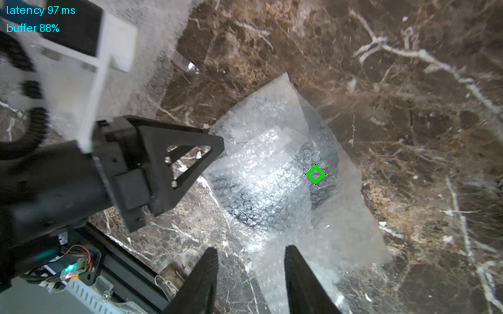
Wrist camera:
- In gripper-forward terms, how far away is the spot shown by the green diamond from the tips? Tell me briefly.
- Approx. 11.4 cm.
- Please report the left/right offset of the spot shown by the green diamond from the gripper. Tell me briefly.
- Around 7.5 cm right.
